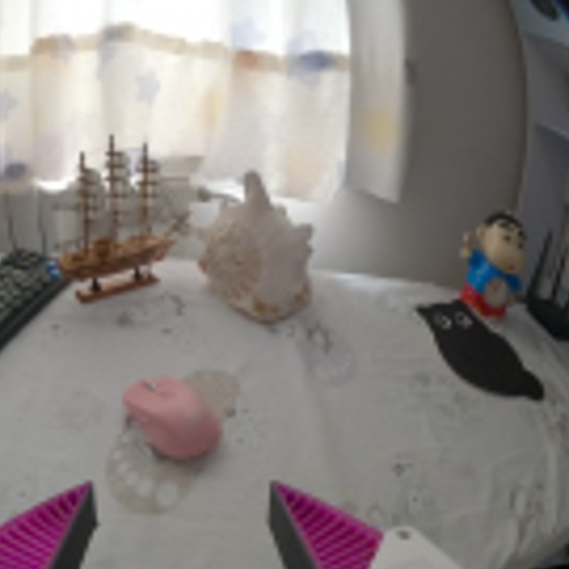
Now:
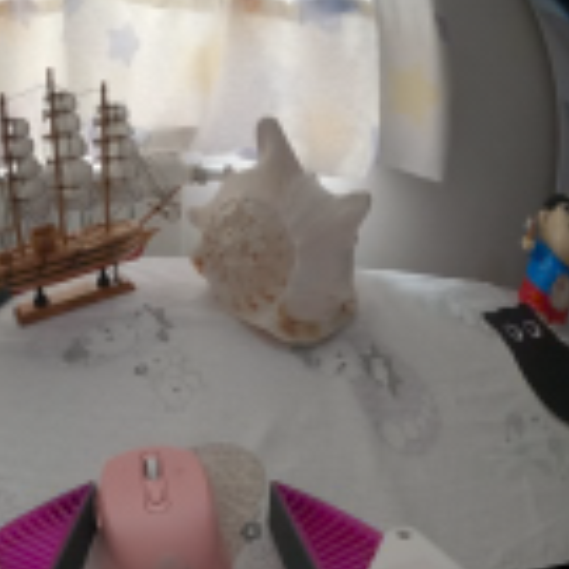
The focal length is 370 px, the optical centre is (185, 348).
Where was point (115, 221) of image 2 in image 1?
[148, 236]
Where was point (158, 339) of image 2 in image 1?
[176, 313]
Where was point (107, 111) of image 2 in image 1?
[147, 164]
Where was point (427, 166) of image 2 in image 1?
[387, 189]
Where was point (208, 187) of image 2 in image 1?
[210, 205]
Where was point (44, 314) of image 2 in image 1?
[98, 296]
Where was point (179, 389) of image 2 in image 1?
[190, 342]
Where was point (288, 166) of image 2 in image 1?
[263, 205]
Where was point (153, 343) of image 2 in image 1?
[173, 316]
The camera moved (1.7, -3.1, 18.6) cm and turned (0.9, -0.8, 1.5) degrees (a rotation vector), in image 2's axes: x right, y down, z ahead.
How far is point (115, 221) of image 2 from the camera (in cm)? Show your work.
In image 1: (148, 236)
Lens distortion: too large to triangulate
Estimated depth: about 35.2 cm
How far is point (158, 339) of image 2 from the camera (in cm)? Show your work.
In image 1: (176, 313)
Lens distortion: small
Without the rotation = (176, 313) rotated by (-0.9, 0.8, -1.5) degrees = (180, 319)
Parallax in x = 180 - 158 = 22 px
Pixels from centre = 180 - 185 = -5 px
Depth = (focal length * move right - pixels from centre * move ahead) / parallax = (370 * 1.7 - (-5) * 18.6) / 22 = (629 - (-93)) / 22 = 722 / 22 = 32.8 cm
